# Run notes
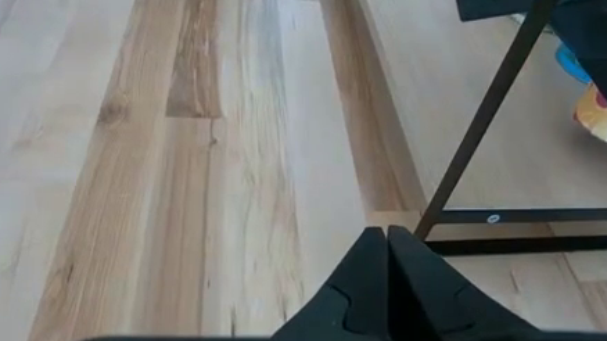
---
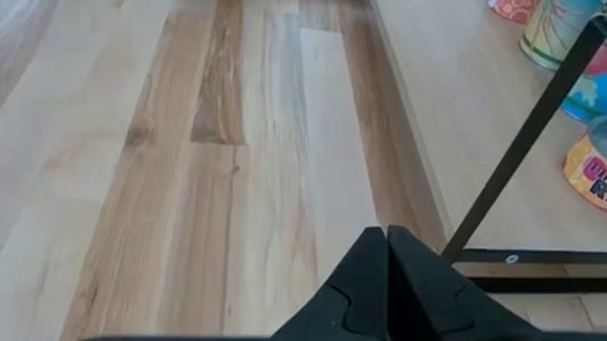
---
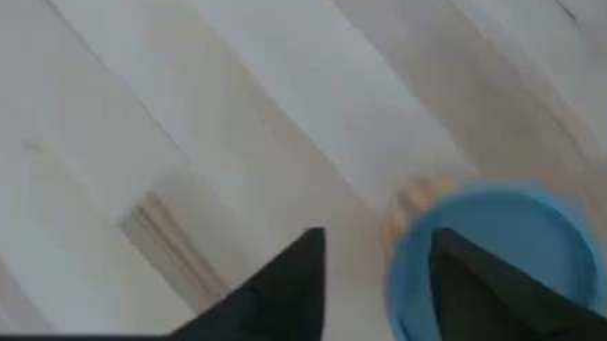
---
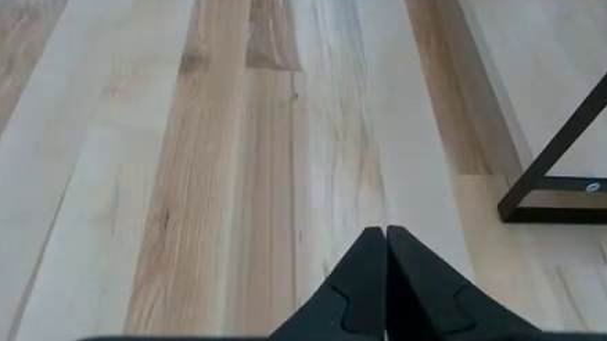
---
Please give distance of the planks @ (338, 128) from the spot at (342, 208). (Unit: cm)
6.2

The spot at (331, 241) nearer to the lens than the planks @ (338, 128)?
Yes.

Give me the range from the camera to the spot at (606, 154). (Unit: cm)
23.9

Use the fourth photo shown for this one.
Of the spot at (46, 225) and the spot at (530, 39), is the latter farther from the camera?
Yes.

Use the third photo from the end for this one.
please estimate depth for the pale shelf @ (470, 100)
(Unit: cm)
34.5

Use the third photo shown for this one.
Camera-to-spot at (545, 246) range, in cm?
17.4

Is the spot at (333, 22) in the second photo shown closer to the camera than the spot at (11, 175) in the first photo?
No.

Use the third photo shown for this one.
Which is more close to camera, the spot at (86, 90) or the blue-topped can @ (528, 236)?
blue-topped can @ (528, 236)

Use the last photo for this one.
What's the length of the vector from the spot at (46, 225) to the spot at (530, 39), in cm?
31.6

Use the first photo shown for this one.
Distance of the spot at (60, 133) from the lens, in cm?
30.4

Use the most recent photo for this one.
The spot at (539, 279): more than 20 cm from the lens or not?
Yes.

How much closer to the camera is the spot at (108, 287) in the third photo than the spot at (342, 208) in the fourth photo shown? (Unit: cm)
5.3

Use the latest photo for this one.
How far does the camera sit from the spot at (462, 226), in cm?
25.6

